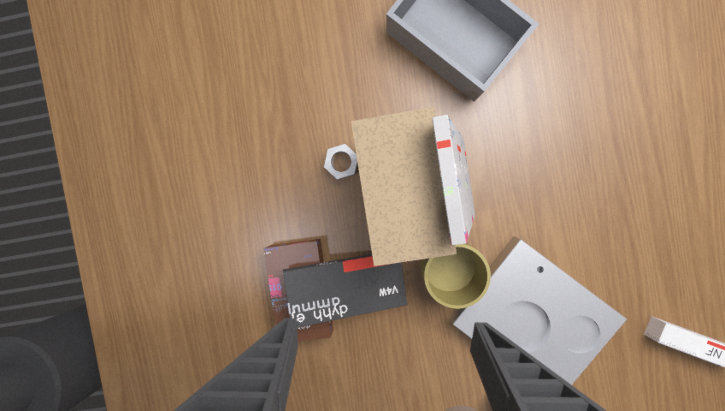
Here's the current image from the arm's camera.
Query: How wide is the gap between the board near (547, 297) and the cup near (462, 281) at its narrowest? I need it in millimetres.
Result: 4
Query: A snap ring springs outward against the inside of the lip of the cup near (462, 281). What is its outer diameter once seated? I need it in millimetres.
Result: 43
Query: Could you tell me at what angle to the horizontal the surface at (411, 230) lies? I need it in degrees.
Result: 0
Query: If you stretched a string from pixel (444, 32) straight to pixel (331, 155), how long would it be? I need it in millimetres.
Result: 136
